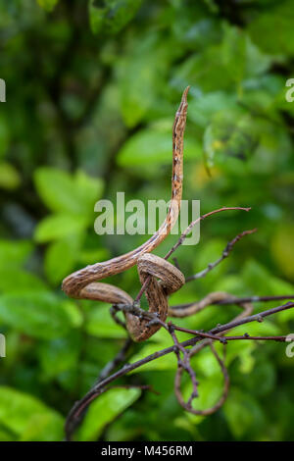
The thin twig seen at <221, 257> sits 0.769 m from the camera.
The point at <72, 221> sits 1.123 m from the camera.
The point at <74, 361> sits 0.966 m from the camera.
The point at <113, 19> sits 0.827 m from the camera.
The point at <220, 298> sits 0.841 m from the camera.
